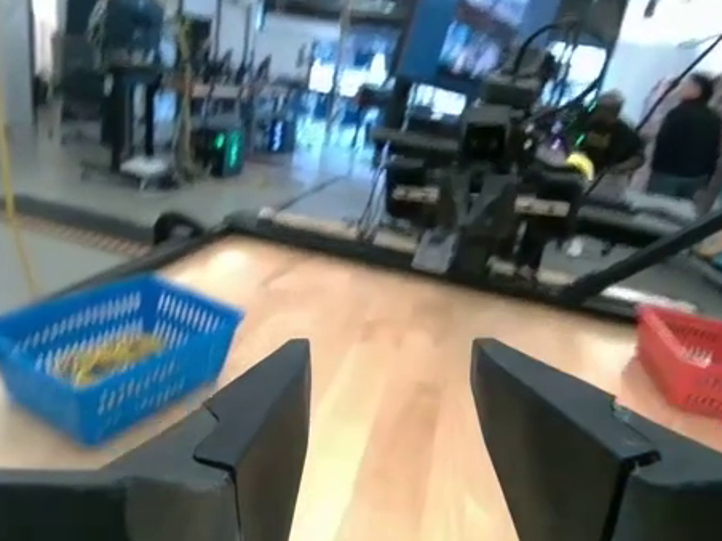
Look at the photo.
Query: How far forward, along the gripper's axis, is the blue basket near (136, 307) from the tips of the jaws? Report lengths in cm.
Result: Looks like 31.5 centimetres.
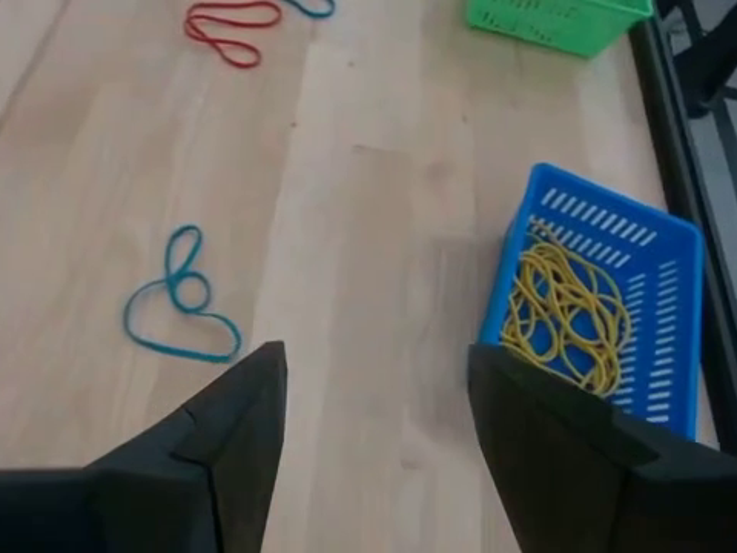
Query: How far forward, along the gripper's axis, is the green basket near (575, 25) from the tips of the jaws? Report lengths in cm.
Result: Looks like 37.6 centimetres.
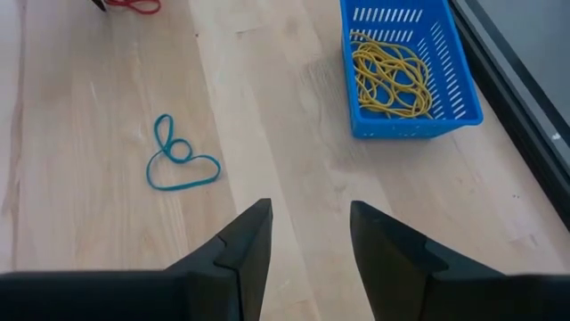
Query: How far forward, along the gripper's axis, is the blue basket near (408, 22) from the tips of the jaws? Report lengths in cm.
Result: Looks like 26.0 centimetres.
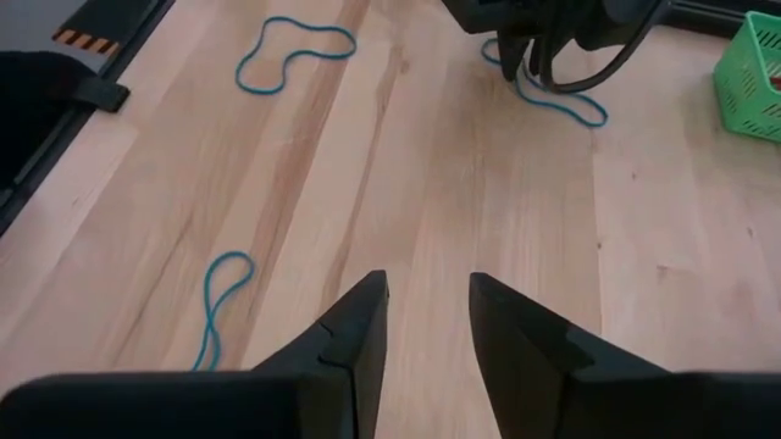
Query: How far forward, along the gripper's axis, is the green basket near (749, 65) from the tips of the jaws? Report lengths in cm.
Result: Looks like 29.1 centimetres.
